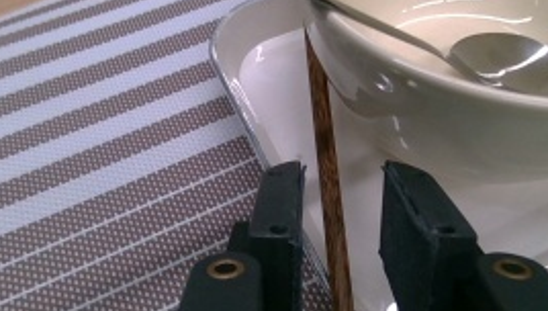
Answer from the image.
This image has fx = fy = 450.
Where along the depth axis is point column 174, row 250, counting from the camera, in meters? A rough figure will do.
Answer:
about 0.15 m
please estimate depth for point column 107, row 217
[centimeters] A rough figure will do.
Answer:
about 16 cm
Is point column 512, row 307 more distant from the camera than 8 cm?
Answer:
no
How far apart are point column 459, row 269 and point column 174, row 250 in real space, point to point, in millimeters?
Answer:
about 99 mm
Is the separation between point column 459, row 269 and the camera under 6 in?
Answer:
yes
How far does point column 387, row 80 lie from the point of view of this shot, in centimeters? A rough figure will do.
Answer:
about 10 cm
